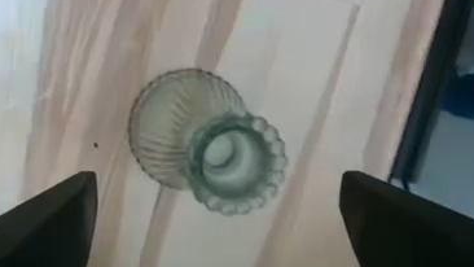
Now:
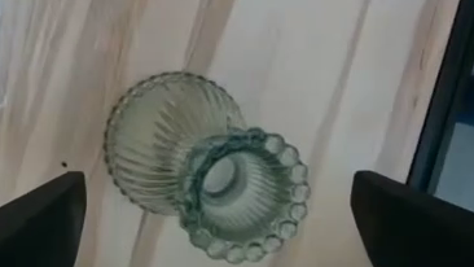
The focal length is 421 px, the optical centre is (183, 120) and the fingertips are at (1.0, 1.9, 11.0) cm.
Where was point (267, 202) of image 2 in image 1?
[254, 170]
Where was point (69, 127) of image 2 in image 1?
[99, 114]
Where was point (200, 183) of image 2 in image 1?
[202, 153]
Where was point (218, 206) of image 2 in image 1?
[217, 174]
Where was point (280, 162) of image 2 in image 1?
[264, 139]
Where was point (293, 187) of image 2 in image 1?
[274, 158]
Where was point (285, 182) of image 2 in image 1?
[268, 154]
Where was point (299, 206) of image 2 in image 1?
[278, 173]
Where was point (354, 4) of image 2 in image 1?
[344, 11]
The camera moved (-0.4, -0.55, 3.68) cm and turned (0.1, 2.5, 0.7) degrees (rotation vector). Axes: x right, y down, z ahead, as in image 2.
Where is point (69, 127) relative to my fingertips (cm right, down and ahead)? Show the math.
In image 1: (99, 114)
Lens distortion: small
Corrected for the turn = (99, 114) rotated by (-0.1, -2.5, -0.7) degrees = (80, 116)
Shift in x = 80 − 69 = 11 px
Pixels from centre = 80 − 183 = -103 px
Depth = (focal length × move right − pixels from centre × move ahead) ÷ shift = (421 × (-0.4) − (-103) × 3.68) ÷ 11 = (-168.4 − (-379.04)) ÷ 11 = 210.64 ÷ 11 = 19.1 cm
Right of the camera = (x − centre x) × depth ÷ focal length = (69 − 183) × 19.1 ÷ 421 = -5.2 cm
Down from the camera = (y − centre y) × depth ÷ focal length = (127 − 120) × 19.1 ÷ 421 = 0.3 cm
Offset = (right, down, depth) − fingertips = (-5.2, 0.3, 19.1) − (1.0, 1.9, 11.0) = (-6.2, -1.6, 8.1) cm
If I closed now, would that point be between the fingertips? no
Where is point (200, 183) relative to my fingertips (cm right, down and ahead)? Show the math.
In image 1: (202, 153)
Lens distortion: small
Corrected for the turn = (202, 153) rotated by (-0.1, -2.5, -0.7) degrees = (184, 154)
Shift in y = 154 − 183 = -29 px
Pixels from centre = 154 − 120 = 34 px
Depth = (focal length × move down − pixels from centre × move ahead) ÷ shift = (421 × (-0.55) − 34 × 3.68) ÷ (-29) = (-231.55 − 125.12) ÷ (-29) = -356.67 ÷ (-29) = 12.3 cm
Right of the camera = (x − centre x) × depth ÷ focal length = (200 − 183) × 12.3 ÷ 421 = 0.5 cm
Down from the camera = (y − centre y) × depth ÷ focal length = (183 − 120) × 12.3 ÷ 421 = 1.8 cm
Offset = (right, down, depth) − fingertips = (0.5, 1.8, 12.3) − (1.0, 1.9, 11.0) = (-0.5, -0.1, 1.3) cm
If I closed now, would that point be between the fingertips? maybe
